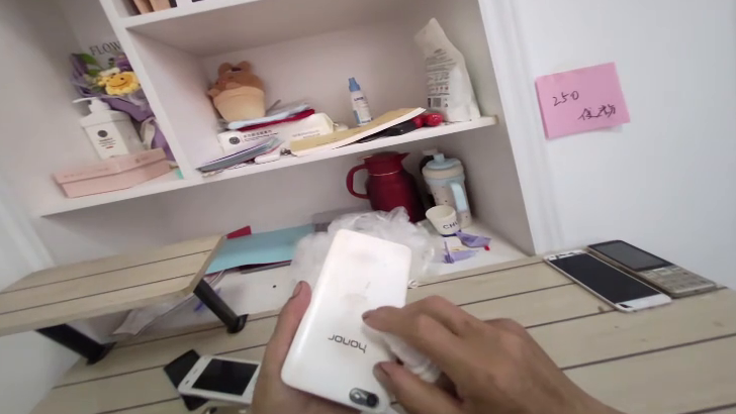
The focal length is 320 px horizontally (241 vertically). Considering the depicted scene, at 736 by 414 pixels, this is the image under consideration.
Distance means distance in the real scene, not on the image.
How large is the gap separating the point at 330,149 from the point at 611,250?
0.538 m

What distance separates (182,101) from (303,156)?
0.286 meters

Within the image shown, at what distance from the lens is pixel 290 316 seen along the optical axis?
28.2 cm

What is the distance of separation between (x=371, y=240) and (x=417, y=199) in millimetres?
594

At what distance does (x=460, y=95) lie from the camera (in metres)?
0.537

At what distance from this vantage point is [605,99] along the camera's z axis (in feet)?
1.805

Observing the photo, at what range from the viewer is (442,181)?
0.786 meters

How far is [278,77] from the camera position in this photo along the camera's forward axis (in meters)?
0.746

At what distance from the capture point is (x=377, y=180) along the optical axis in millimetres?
855

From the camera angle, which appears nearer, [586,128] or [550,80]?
[550,80]

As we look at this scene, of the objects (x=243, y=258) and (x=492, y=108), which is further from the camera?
(x=243, y=258)

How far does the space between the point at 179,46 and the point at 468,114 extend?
2.232 ft

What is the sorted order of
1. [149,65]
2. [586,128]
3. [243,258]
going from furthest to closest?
[243,258], [586,128], [149,65]

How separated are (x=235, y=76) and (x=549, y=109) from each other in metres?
0.667

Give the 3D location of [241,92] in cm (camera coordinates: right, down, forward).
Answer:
(-29.2, -34.6, 66.2)

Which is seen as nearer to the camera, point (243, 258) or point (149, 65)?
point (149, 65)

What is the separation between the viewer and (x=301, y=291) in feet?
0.951

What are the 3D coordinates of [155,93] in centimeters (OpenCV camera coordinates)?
(-34.9, -23.9, 44.7)

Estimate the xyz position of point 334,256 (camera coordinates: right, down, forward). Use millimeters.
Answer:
(-32, 58, 318)

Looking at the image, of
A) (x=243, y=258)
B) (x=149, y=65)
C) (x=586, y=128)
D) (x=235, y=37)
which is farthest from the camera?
(x=243, y=258)

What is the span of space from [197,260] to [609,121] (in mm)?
731

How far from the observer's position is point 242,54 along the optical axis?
68.6cm

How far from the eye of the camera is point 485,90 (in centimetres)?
54.7
